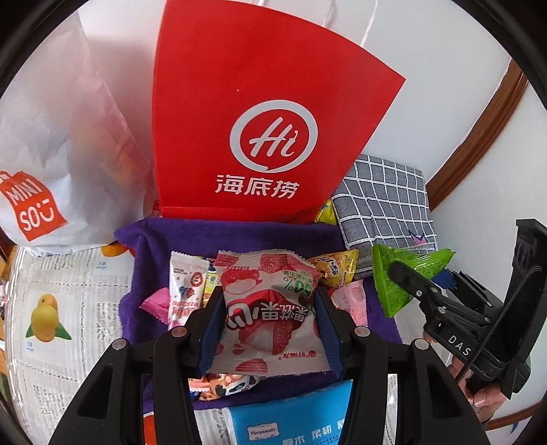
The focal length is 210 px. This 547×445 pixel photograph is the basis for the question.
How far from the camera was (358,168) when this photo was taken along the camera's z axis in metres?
0.35

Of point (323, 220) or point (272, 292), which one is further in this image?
point (323, 220)

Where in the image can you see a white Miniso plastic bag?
(51, 144)

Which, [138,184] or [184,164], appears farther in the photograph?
[138,184]

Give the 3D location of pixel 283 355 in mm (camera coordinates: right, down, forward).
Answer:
(7, 58, 93)

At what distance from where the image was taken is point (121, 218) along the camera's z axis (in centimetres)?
20.2

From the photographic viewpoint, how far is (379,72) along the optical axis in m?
0.13

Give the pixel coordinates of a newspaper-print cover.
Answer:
[68,308]

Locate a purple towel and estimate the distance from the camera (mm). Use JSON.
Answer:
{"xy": [239, 236], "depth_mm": 270}

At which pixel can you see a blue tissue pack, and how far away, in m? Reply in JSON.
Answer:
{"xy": [294, 418], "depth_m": 0.132}

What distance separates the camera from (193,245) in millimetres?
252

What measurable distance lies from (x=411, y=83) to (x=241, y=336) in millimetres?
438

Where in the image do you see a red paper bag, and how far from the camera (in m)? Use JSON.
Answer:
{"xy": [270, 113], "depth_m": 0.157}

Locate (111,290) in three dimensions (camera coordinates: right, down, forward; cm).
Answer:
(-18.7, 6.2, 19.3)

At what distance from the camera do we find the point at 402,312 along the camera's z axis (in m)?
0.31

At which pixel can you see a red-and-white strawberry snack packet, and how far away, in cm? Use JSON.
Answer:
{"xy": [267, 308], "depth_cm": 9.8}

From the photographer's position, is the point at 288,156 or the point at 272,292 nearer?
the point at 272,292

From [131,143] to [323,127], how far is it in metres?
0.21

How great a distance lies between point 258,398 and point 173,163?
0.24 m

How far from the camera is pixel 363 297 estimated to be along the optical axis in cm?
26.3

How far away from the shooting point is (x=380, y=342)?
0.07 meters

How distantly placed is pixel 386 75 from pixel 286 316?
222 mm

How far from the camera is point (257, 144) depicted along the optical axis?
0.18m
